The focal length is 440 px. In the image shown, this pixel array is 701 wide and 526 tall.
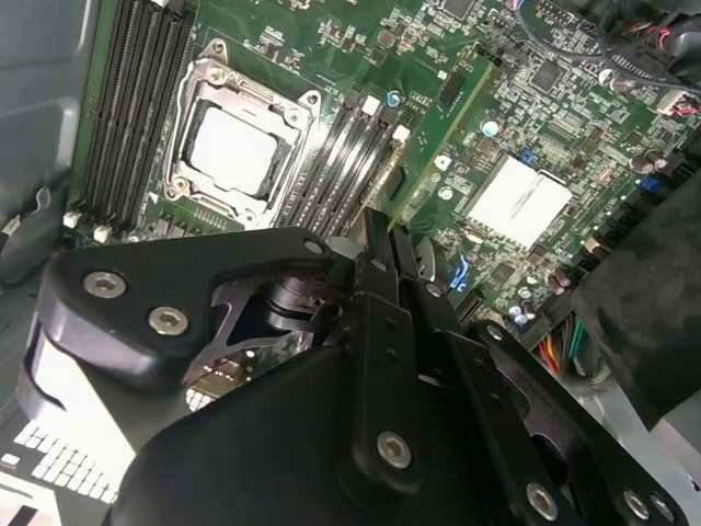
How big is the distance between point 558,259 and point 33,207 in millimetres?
323

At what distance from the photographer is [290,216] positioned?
0.271 metres

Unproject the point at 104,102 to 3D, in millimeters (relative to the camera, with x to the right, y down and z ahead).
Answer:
(-140, -90, 246)

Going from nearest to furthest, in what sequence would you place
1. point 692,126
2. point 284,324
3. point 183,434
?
1. point 183,434
2. point 284,324
3. point 692,126

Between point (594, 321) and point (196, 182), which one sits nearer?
point (594, 321)

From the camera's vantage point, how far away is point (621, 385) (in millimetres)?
200

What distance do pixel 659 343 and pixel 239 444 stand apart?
0.651 ft

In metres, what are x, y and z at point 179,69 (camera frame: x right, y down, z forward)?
(-0.092, -0.103, 0.234)

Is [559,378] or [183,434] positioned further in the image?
[559,378]

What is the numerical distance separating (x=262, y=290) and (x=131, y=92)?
19.2 centimetres

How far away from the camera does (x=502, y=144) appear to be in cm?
24.1

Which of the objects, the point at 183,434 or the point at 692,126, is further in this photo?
the point at 692,126

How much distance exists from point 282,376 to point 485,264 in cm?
22.4

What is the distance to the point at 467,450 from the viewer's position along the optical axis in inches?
3.10

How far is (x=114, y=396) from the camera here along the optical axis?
6.9cm

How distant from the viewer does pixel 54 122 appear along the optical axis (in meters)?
0.241

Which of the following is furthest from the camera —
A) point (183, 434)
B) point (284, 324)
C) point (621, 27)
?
point (621, 27)

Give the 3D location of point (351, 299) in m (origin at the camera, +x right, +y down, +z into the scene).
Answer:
(0.001, 0.010, 0.112)

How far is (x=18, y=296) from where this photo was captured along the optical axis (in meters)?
0.267

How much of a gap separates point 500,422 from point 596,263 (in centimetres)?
22.2

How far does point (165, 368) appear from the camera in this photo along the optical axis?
6.9 cm

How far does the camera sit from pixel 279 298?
11.3 centimetres
